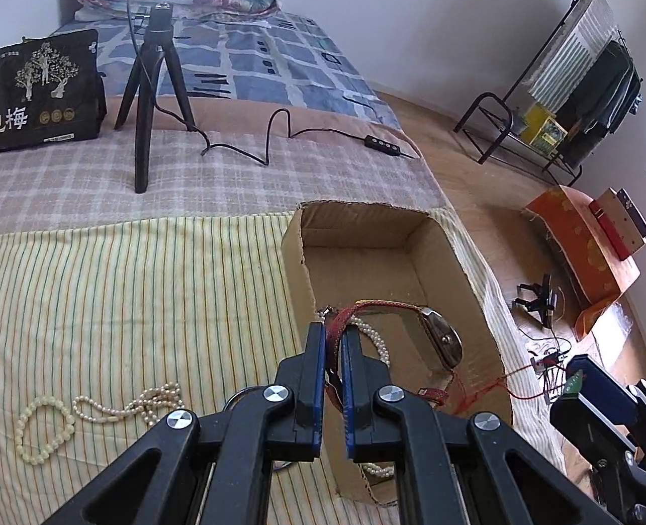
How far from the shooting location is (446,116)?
186.0 cm

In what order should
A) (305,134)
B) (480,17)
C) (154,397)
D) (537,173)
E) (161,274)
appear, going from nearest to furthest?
(154,397)
(161,274)
(305,134)
(480,17)
(537,173)

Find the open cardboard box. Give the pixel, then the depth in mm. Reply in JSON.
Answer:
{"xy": [295, 259], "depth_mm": 257}

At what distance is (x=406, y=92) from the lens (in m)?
1.67

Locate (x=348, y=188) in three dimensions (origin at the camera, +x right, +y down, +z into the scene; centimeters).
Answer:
(3.5, -10.2, 41.7)

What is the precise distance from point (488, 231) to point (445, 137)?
73.2 centimetres

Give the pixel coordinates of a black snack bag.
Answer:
[33, 93]

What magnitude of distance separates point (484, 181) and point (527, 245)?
1.378ft

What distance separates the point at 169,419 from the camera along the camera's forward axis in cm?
6.5

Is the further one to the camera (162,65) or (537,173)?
(537,173)

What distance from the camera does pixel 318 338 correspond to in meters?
0.10

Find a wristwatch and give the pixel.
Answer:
(441,334)

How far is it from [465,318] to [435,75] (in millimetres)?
1848

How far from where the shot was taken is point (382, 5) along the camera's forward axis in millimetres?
1149

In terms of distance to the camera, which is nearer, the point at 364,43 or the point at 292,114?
the point at 292,114

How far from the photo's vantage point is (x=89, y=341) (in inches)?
7.54

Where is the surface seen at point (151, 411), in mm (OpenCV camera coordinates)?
(-128, 111, 185)

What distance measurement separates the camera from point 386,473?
0.692ft

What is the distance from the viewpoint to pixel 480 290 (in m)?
0.40

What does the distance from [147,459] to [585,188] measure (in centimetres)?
329.4
